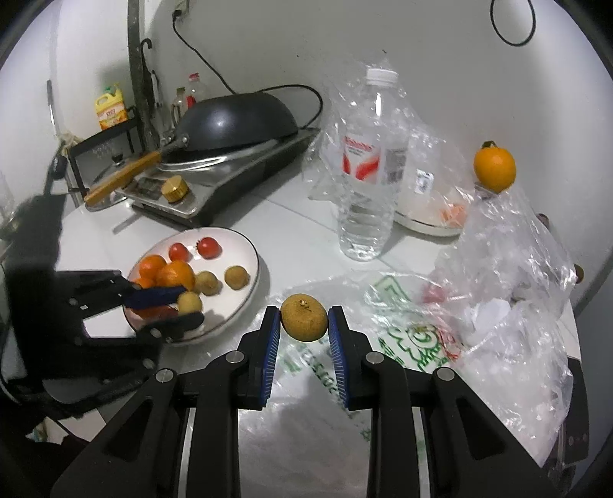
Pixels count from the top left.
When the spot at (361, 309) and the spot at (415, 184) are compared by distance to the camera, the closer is the spot at (361, 309).
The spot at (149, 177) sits 15 inches from the camera.
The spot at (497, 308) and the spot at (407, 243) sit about 7 inches from each other.
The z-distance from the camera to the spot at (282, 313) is 5 inches.
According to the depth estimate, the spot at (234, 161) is 14 inches from the camera.
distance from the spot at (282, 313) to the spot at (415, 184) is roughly 11 inches
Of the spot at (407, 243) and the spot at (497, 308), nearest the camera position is the spot at (497, 308).
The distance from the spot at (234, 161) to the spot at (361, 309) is 12 inches.
